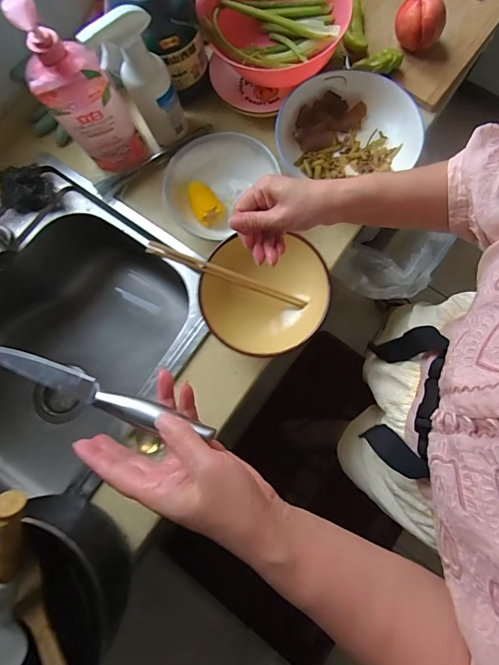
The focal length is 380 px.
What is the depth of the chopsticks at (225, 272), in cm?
54.0
